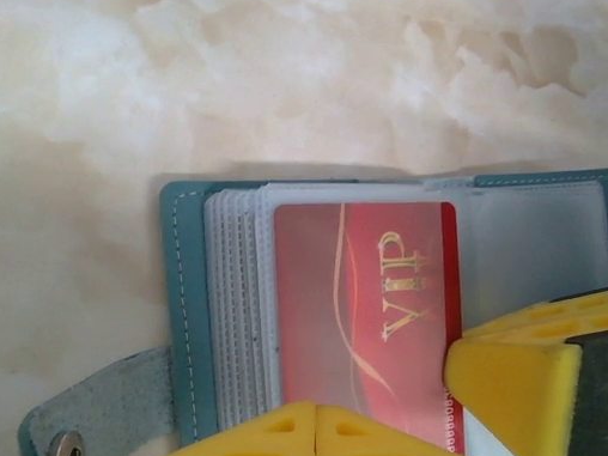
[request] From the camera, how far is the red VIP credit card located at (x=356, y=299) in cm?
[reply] 12.3 cm
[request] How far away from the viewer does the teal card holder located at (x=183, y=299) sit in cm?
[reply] 11.8 cm
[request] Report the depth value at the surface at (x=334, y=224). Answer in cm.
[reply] 12.3 cm
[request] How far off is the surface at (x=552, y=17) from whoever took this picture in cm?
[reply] 18.7 cm
